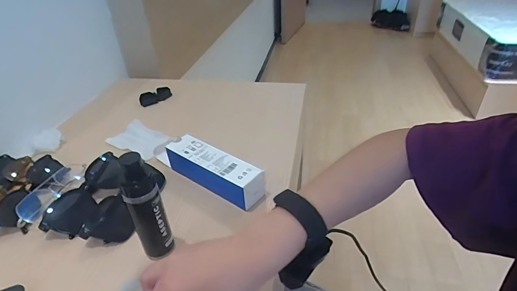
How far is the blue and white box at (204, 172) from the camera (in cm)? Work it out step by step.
Opposite edges: (168, 143), (262, 196)
True size ≈ 16.4 cm
Apparent size = √((262 − 168)² + (196 − 143)²) = 108 px
Focal length ≈ 320 px
Depth = focal length × true size ÷ apparent size = 320 × 16.4 ÷ 108 = 48.6 cm
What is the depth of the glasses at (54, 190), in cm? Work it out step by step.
Opposite edges: (16, 223), (85, 164)
True size ≈ 13.5 cm
Apparent size = √((85 − 16)² + (223 − 164)²) = 91 px
Depth = focal length × true size ÷ apparent size = 320 × 13.5 ÷ 91 = 47.5 cm
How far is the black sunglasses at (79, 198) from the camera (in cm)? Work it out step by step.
Opposite edges: (110, 151), (47, 232)
True size ≈ 14.8 cm
Apparent size = √((110 − 47)² + (232 − 151)²) = 103 px
Depth = focal length × true size ÷ apparent size = 320 × 14.8 ÷ 103 = 46.0 cm
